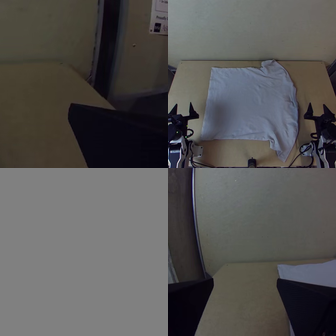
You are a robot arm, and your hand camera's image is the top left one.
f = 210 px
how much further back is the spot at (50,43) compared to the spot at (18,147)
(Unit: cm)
31.2 cm
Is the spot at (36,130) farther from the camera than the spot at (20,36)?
nope
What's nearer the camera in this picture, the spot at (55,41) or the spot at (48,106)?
the spot at (48,106)
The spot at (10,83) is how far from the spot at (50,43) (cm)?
19.6 cm
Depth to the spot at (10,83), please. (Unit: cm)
43.6 cm
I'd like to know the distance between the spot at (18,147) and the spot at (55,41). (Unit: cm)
37.9 cm
